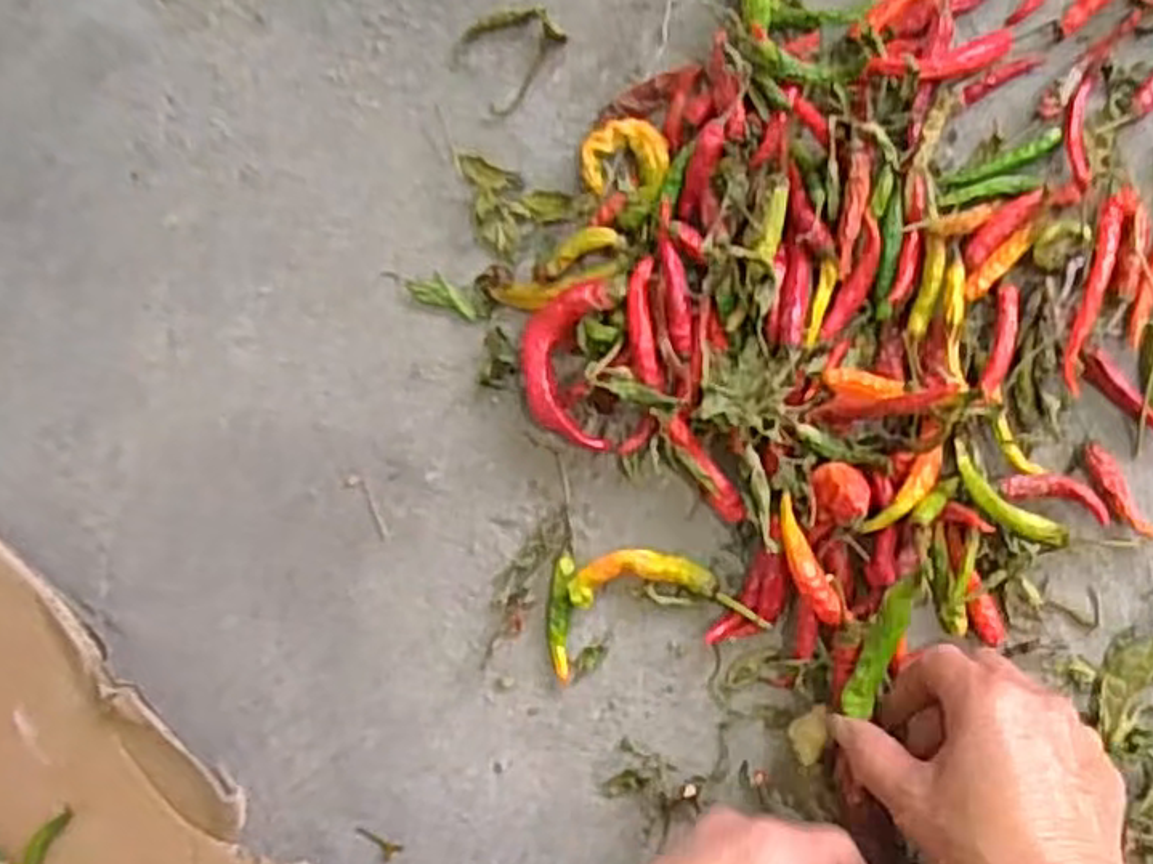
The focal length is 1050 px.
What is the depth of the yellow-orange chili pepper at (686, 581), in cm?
51.2
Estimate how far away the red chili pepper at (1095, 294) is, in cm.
47.8
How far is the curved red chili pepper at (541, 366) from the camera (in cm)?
51.3
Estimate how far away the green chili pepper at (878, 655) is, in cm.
45.9
